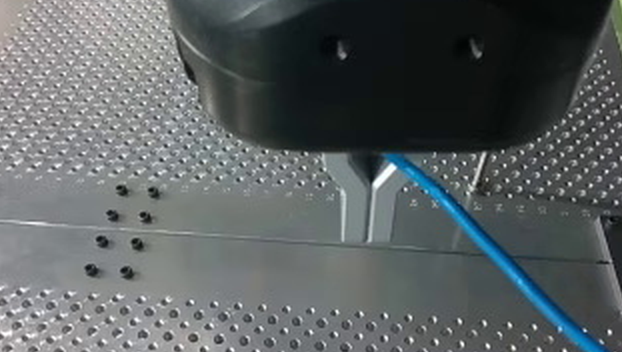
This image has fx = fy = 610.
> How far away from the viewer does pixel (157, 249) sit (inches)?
Looks like 21.1 in.
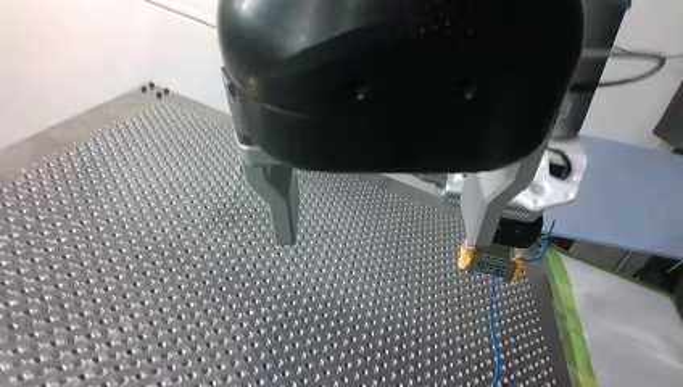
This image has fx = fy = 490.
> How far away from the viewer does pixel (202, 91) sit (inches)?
Looks like 57.1 in.
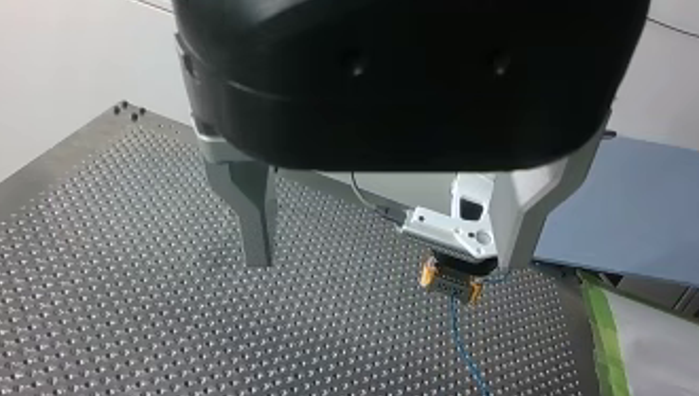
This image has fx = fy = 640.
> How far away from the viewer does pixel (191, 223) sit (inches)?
Looks like 33.3 in.
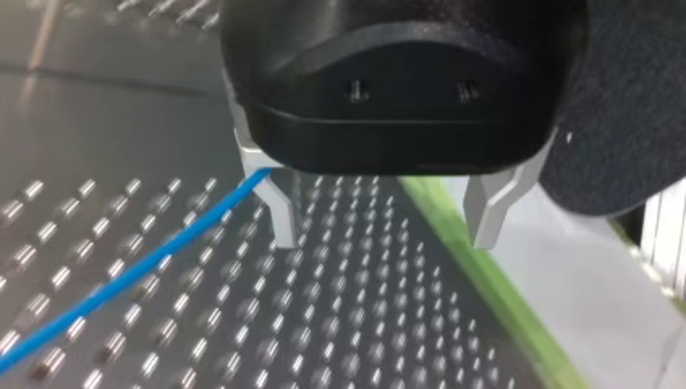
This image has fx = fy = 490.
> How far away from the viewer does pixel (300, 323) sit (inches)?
Looks like 9.1 in.
